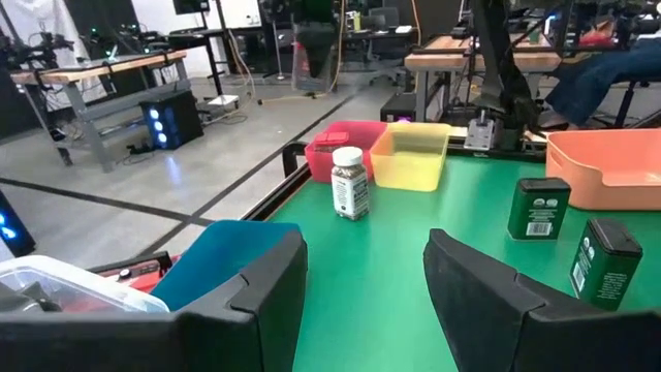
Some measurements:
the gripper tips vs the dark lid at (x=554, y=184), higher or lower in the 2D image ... lower
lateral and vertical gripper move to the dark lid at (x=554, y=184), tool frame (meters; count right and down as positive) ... [0.269, 0.083]
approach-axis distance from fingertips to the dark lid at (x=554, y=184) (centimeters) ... 30.3
